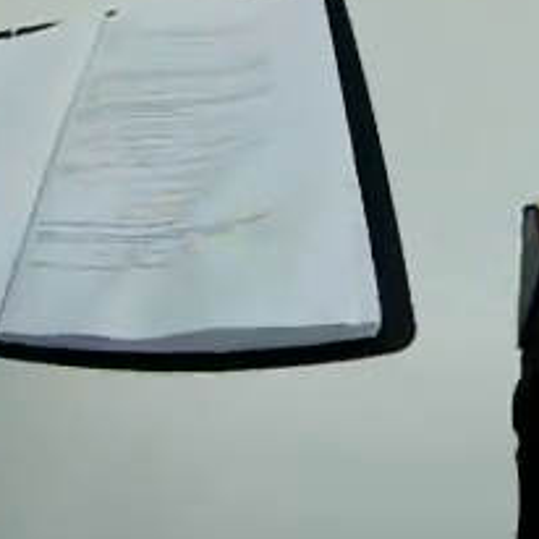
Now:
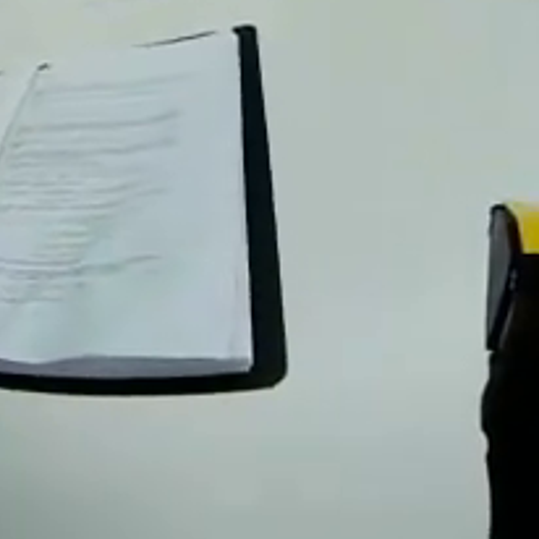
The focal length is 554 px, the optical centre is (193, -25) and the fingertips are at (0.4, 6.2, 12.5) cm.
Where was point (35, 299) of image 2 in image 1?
[134, 266]
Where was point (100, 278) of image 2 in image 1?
[206, 241]
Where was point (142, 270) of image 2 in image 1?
[252, 231]
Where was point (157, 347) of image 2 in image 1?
[276, 315]
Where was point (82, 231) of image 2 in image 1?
[179, 189]
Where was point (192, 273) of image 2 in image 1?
[307, 232]
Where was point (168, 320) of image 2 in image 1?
[288, 284]
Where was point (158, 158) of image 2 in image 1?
[255, 108]
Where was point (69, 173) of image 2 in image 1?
[157, 127]
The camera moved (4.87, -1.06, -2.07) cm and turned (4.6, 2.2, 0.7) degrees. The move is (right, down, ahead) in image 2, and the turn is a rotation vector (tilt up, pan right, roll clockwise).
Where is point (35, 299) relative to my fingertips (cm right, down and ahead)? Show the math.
Match in image 1: (134, 266)
Lens distortion: too large to triangulate
Depth ≈ 25.5 cm
Right of the camera ≈ -8.6 cm
Down from the camera ≈ 17.6 cm
Offset = (right, down, depth) - fingertips = (-8.6, 17.6, 25.5) - (0.4, 6.2, 12.5) = (-9.0, 11.4, 13.0) cm
Between the fingers? no
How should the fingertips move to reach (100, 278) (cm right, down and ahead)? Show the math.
Match in image 1: (206, 241)
Lens distortion: too large to triangulate
Depth ≈ 26.2 cm
Right of the camera ≈ -5.0 cm
Down from the camera ≈ 16.2 cm
Offset = (right, down, depth) - fingertips = (-5.0, 16.2, 26.2) - (0.4, 6.2, 12.5) = (-5.4, 10.0, 13.7) cm
Between the fingers? no
